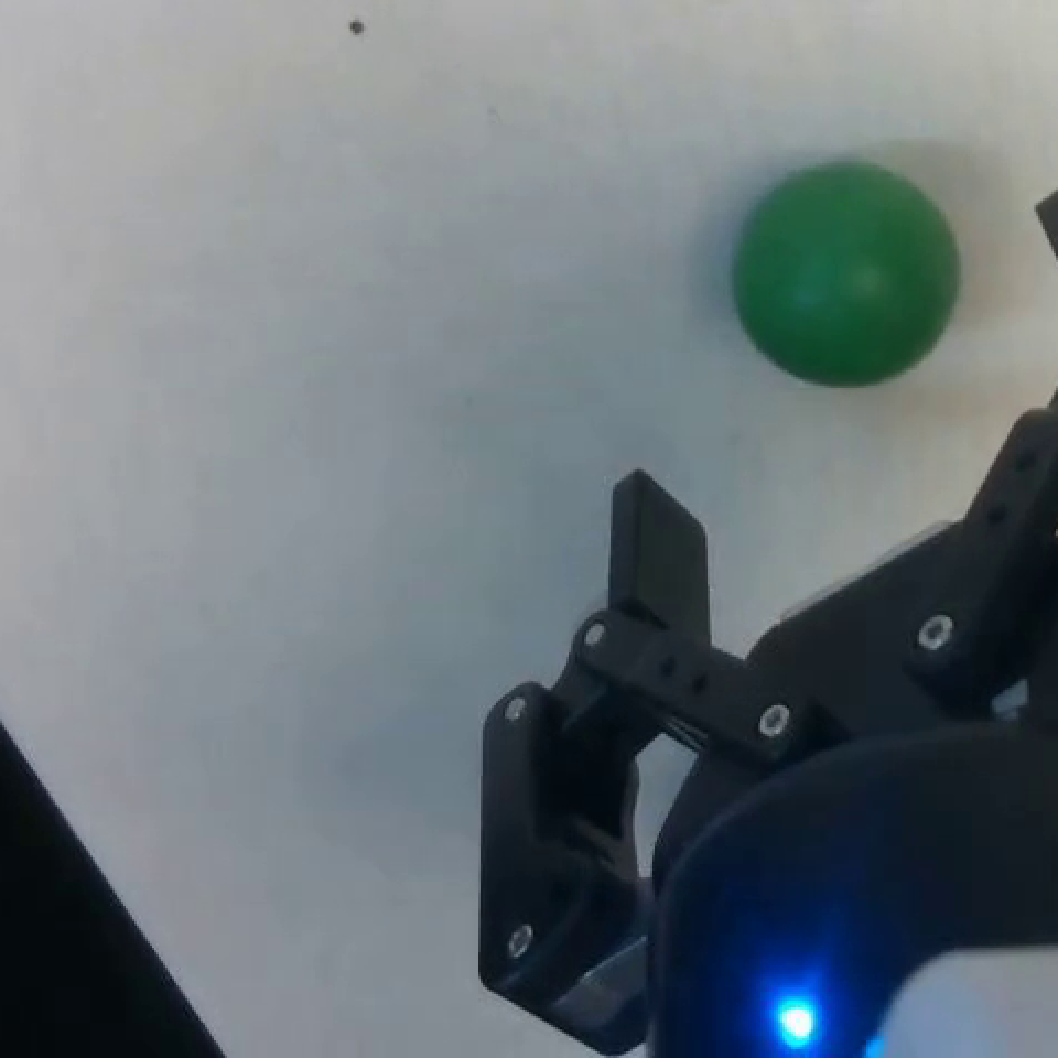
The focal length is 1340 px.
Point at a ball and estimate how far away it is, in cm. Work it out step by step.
Position in the image: (843, 272)
Opposite edges: (732, 274), (959, 274)
Size in pixels = 959 - 732 = 227 px
Real size ≈ 4.3 cm
Depth = focal length × real size / size in pixels = 1340 × 4.3 / 227 = 25.4 cm
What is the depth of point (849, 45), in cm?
25.7
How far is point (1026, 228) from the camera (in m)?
0.278
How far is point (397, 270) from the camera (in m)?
0.297
